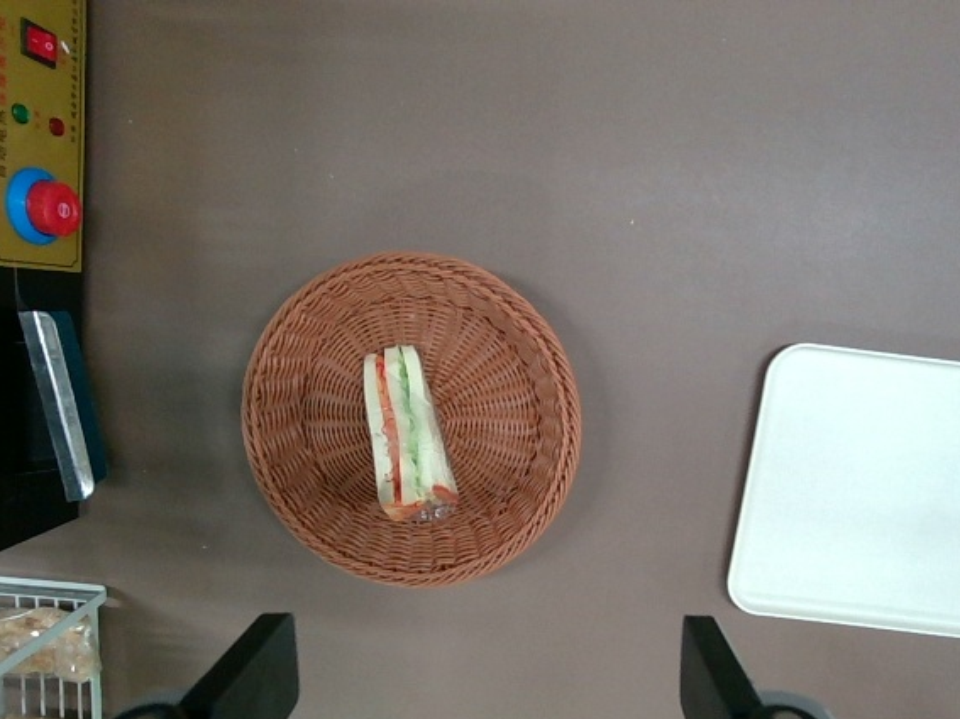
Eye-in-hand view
Where does the sandwich sit, left or right, with respect to the gripper? Answer: left
What's the approach distance from the fingertips to the sandwich? Report lengths in centimetres. A rough figure will do. Spell it out. Answer: thirty-four centimetres
